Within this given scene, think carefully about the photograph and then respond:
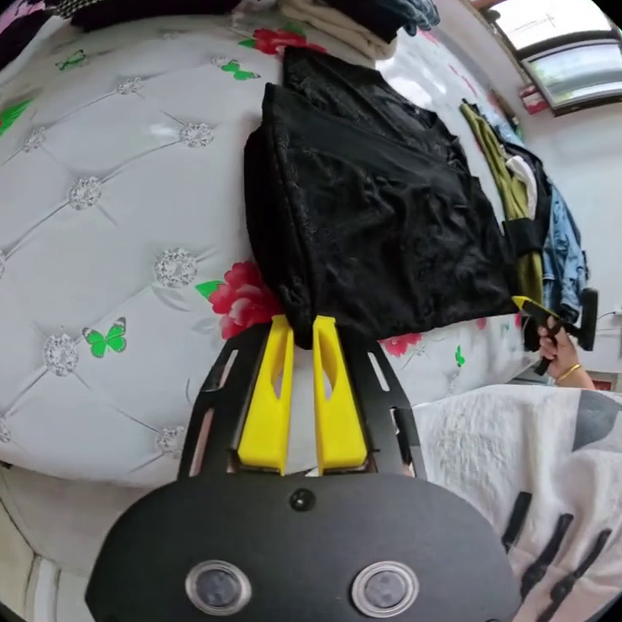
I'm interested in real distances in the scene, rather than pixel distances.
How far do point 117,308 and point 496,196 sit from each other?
888mm

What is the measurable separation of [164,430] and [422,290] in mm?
339

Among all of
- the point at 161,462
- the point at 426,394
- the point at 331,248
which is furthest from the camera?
the point at 426,394

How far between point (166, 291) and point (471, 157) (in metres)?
0.75

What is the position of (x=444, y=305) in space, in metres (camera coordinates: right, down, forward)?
(0.206, -0.009, 0.330)

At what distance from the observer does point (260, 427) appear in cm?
6.8

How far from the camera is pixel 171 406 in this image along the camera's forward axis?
0.527ft

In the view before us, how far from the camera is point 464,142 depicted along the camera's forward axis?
0.47 metres

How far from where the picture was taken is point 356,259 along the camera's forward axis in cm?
26.1

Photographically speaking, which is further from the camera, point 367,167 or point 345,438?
point 367,167

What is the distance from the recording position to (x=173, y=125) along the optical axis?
166 mm

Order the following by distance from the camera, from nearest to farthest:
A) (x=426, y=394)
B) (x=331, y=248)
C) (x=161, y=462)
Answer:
1. (x=161, y=462)
2. (x=331, y=248)
3. (x=426, y=394)

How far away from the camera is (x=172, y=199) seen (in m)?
0.17

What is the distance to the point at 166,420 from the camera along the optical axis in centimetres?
15.7

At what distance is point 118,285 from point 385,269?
281 millimetres

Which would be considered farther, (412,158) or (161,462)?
(412,158)

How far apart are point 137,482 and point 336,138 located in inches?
17.01

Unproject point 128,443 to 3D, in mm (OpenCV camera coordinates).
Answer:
(-150, 108, 139)

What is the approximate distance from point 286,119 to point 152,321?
256mm

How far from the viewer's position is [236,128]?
196 mm

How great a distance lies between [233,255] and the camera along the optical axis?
0.20m

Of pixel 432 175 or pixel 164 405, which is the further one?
pixel 432 175

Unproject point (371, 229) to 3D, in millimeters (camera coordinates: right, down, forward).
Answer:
(73, -98, 270)
